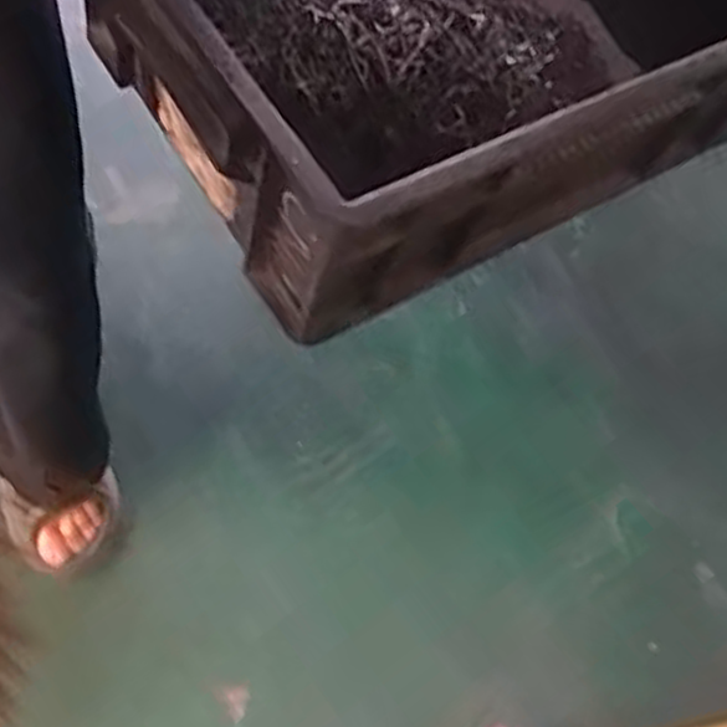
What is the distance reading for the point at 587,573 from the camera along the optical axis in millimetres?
1026

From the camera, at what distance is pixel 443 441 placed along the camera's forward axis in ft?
3.423

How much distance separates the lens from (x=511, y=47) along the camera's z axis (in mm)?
510

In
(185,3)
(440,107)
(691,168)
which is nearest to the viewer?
(185,3)

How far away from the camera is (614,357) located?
45.29 inches

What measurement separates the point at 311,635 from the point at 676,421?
1.603ft

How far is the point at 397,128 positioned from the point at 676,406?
769mm

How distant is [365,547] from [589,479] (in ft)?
0.868

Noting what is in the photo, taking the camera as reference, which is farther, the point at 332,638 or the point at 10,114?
the point at 332,638

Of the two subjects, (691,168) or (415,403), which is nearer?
(415,403)

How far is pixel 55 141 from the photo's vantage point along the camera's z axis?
56.7 centimetres

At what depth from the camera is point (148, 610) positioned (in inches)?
38.81

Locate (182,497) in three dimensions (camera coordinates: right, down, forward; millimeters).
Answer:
(-195, 144, 1016)

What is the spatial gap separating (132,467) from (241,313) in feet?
0.691

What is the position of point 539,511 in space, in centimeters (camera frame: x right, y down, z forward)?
(18.7, 15.8, 104.8)

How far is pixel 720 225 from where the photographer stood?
1277 mm

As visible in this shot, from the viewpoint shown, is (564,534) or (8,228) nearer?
(8,228)

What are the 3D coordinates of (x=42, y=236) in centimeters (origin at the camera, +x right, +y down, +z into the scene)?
(-20.0, -7.9, 57.6)

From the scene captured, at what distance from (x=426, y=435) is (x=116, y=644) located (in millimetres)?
391

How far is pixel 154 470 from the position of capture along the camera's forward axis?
101.9cm

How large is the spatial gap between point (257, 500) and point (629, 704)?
0.414 meters

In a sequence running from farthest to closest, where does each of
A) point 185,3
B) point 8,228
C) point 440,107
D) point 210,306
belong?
1. point 210,306
2. point 8,228
3. point 440,107
4. point 185,3

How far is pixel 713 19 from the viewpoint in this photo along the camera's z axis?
56.2 centimetres
